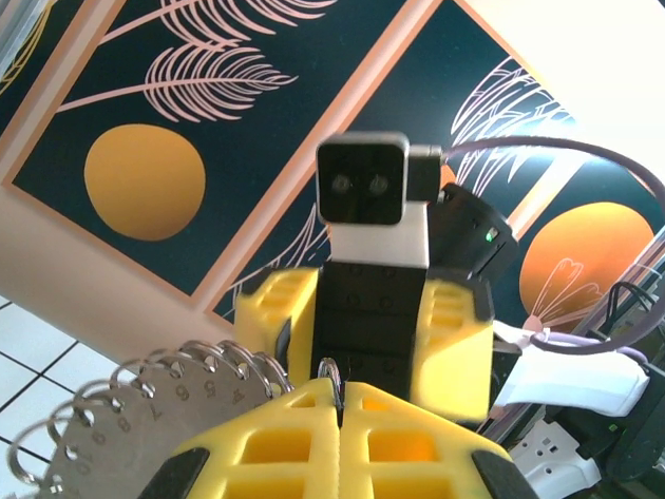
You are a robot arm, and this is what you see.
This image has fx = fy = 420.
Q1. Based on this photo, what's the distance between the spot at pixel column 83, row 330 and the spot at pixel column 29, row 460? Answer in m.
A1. Roughly 0.245 m.

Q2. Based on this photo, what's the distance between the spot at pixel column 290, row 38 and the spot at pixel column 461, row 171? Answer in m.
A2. Roughly 0.333 m.

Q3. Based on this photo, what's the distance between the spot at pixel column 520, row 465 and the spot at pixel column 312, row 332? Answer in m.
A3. Roughly 0.379 m.

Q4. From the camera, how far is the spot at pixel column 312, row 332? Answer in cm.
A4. Estimated at 19.4 cm.

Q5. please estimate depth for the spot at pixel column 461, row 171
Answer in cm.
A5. The depth is 67.9 cm.

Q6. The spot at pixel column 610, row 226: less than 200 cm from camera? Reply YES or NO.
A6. YES

